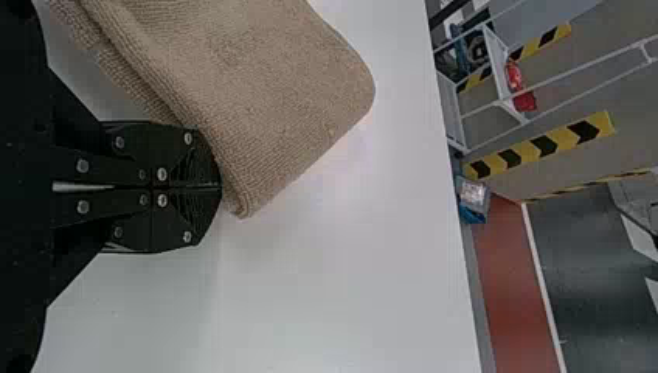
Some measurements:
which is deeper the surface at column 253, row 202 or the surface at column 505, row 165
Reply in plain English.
The surface at column 505, row 165 is the farther one.
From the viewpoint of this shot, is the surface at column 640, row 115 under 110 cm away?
No.
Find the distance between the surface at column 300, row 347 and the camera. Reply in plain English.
Maybe 22.6 cm.
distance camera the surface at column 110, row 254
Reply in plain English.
Looks like 17.2 cm.
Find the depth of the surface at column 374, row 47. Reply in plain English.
Approximately 40.5 cm.
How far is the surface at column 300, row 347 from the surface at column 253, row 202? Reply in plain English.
Close to 10.4 cm.
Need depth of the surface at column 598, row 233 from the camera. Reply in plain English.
399.7 cm, roughly.
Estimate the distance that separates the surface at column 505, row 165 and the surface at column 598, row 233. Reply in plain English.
The distance is about 298.7 cm.
